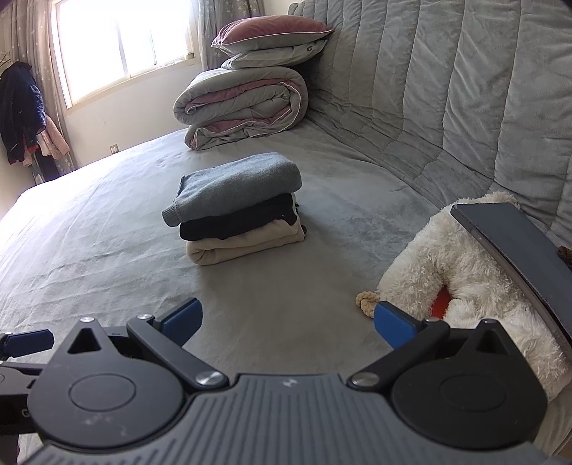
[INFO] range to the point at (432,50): 38.1 cm
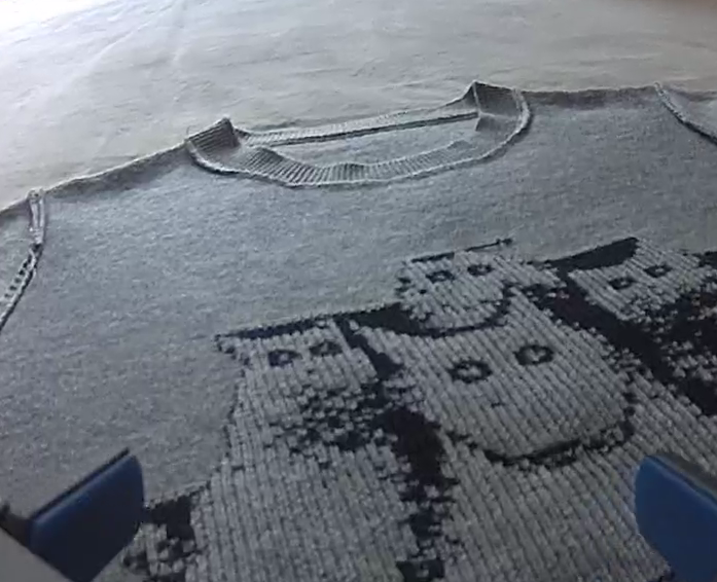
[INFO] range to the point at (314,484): 19.1 cm
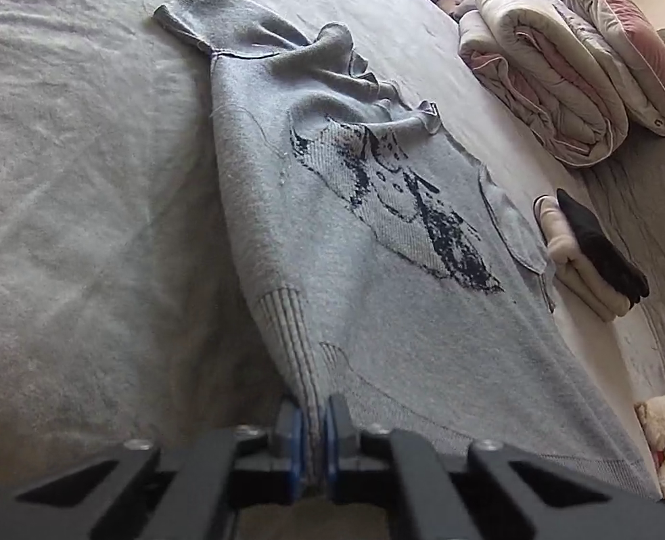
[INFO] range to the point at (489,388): 36.3 cm
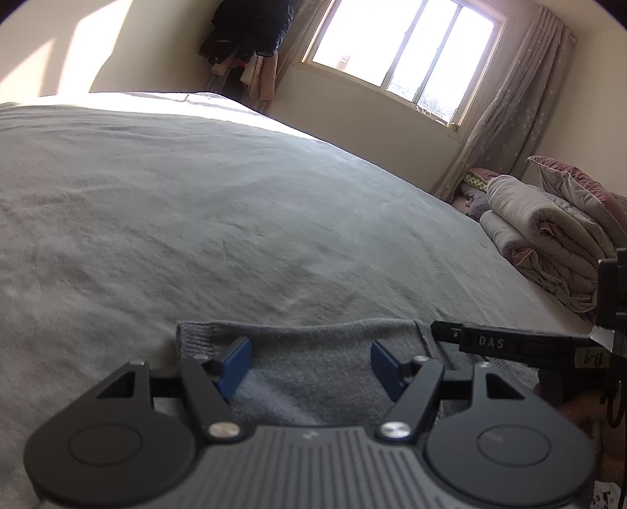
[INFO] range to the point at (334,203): 43.5 cm
